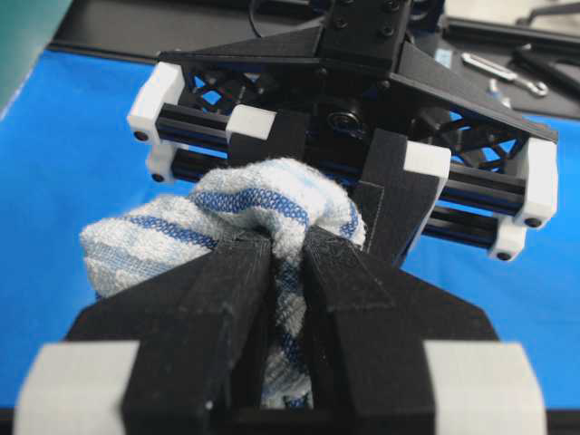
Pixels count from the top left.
estimated depth of pixel 96,72 (meters) = 0.65
camera range to pixel 16,302 (meters) = 0.10
pixel 576,120 ↔ pixel 44,59 distance (meters) = 0.61
pixel 576,120 or pixel 63,290 farther away = pixel 576,120
pixel 44,59 camera range (meters) = 0.66
pixel 541,97 z distance from camera (meters) = 0.69
